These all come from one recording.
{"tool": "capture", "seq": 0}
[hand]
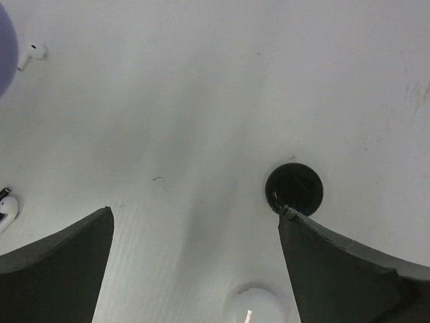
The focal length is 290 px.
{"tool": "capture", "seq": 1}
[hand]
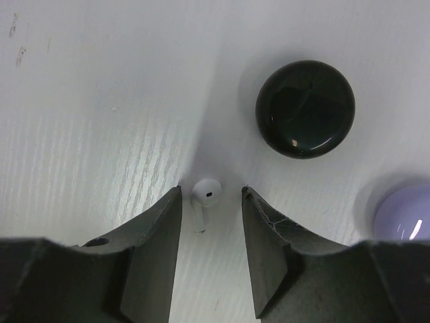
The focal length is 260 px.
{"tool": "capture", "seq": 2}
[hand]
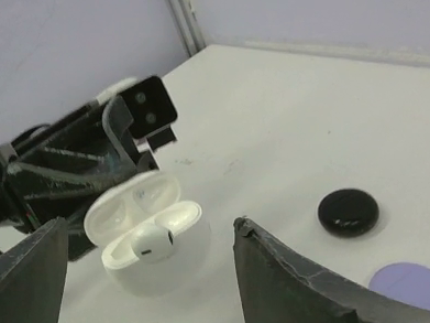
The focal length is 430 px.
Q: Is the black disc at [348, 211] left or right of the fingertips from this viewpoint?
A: right
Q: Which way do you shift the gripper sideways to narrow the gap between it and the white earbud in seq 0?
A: left
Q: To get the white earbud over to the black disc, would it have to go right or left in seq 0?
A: right
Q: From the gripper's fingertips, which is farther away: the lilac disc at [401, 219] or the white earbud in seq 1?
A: lilac disc
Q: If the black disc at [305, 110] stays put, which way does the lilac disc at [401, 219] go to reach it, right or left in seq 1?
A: left
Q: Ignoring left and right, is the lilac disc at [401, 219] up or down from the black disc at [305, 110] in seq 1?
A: down
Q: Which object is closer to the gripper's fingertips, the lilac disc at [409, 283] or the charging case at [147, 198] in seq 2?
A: charging case
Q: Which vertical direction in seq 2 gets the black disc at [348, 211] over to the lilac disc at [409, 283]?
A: down
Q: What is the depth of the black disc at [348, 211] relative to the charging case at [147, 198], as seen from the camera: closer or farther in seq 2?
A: farther
